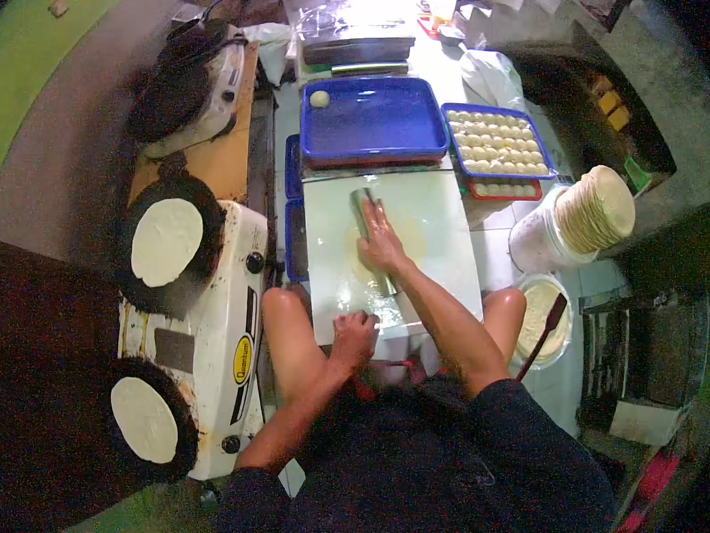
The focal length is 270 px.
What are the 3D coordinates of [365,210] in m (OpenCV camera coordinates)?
(0.023, -0.119, 0.575)

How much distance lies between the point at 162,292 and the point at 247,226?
26.2 centimetres

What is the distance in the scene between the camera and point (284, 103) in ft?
3.971

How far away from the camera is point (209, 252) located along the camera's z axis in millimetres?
543

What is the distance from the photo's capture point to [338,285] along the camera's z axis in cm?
61.7

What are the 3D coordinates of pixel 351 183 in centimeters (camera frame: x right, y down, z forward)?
(-0.6, -20.3, 65.2)

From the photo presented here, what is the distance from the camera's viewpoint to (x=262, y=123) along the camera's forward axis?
120.9 cm

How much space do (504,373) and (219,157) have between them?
825 millimetres

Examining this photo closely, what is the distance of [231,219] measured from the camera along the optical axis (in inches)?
22.07

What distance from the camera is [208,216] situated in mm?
554

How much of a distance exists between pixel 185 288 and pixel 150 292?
0.110 metres

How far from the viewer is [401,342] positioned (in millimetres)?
1018

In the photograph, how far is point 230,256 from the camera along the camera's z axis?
21.50 inches

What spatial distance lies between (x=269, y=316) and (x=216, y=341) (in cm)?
13.3

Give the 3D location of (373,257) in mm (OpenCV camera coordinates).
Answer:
(36, -17, 527)

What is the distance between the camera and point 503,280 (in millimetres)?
1047

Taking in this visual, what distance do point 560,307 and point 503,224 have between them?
52.1cm

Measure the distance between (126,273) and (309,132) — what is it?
599 mm
